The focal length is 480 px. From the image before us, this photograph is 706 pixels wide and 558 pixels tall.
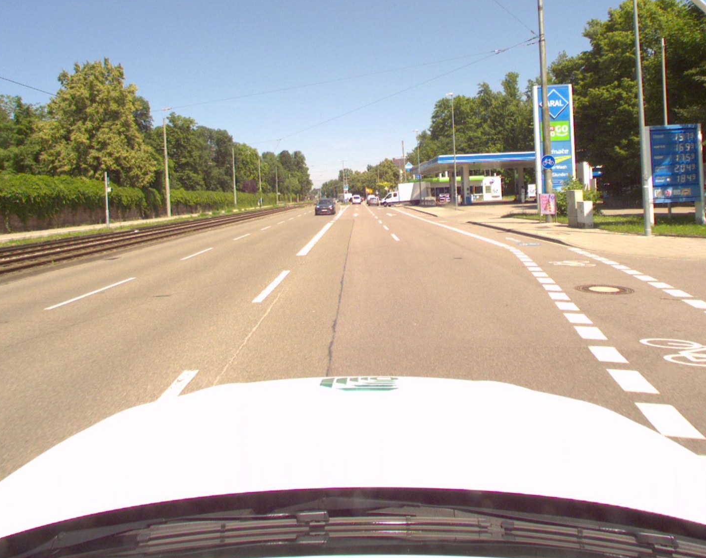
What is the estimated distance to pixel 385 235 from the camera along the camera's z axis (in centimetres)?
1866

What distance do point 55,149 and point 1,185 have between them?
16434 millimetres

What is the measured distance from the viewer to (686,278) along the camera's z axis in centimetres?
842

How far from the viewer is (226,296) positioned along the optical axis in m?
7.54

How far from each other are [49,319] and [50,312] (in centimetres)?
46

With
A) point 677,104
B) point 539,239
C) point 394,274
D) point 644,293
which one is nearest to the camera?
point 644,293

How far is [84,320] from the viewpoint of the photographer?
644 centimetres

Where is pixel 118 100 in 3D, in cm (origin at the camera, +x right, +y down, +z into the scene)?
(-2244, -1683, 4379)

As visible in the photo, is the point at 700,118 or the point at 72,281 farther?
the point at 700,118

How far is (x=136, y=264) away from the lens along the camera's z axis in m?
12.5

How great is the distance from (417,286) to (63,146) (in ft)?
149

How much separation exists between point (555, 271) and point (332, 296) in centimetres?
478

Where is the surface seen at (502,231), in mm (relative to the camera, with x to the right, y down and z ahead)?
(6121, -1964, 19636)

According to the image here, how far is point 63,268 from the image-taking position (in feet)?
40.5

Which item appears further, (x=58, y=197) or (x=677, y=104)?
(x=58, y=197)

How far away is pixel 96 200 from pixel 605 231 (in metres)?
35.3

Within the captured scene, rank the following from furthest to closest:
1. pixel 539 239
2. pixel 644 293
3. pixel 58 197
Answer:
1. pixel 58 197
2. pixel 539 239
3. pixel 644 293

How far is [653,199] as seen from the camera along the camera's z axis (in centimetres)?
1605

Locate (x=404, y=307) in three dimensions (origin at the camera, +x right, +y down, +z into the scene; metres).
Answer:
(0.69, 0.34, 6.54)

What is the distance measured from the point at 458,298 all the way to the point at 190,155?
231ft

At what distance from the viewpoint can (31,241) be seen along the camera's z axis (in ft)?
70.8

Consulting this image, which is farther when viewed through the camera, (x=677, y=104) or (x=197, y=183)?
(x=197, y=183)

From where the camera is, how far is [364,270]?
9924 mm
